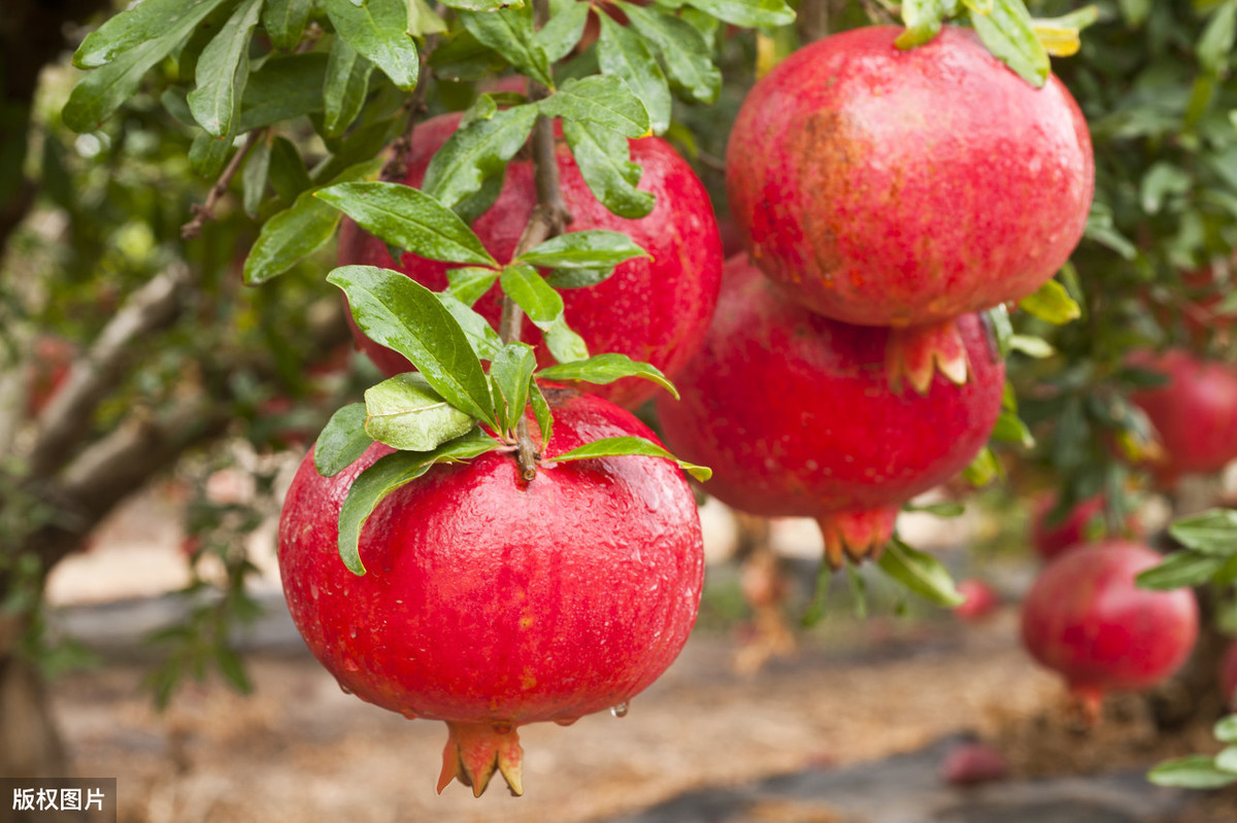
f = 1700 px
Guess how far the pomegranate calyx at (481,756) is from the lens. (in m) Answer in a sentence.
Looking through the camera, the pomegranate calyx at (481,756) is about 0.393m away.
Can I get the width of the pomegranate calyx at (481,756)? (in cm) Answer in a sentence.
To fit around the pomegranate calyx at (481,756), the fingers should spread 1.8cm.
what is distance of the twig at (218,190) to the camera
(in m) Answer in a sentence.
In camera coordinates, the twig at (218,190) has a depth of 0.429m.
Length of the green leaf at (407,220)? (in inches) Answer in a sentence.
The estimate for the length of the green leaf at (407,220) is 1.7in.
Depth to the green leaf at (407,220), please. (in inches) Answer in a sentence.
The estimated depth of the green leaf at (407,220) from the camera is 15.3in.
